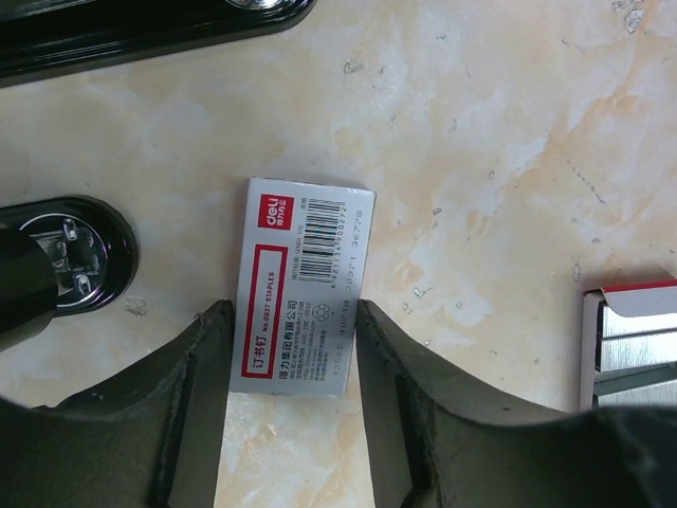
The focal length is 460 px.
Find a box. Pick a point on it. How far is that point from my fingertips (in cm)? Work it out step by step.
Where the fingertips would meet: pixel (294, 313), depth ≈ 14.9 cm
Box: pixel (307, 228), depth ≈ 14.0 cm
Forward = object depth - fingertip depth = 14.0 - 14.9 = -0.9 cm
Right of the fingertips ≈ 0.4 cm
Down from the fingertips ≈ -2.7 cm
Straight-line distance = sqrt(forward^2 + right^2 + down^2) = sqrt((-0.9)^2 + 0.4^2 + (-2.7)^2) = 2.9 cm
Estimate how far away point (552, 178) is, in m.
0.156
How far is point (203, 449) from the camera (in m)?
0.098
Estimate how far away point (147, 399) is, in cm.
7.2
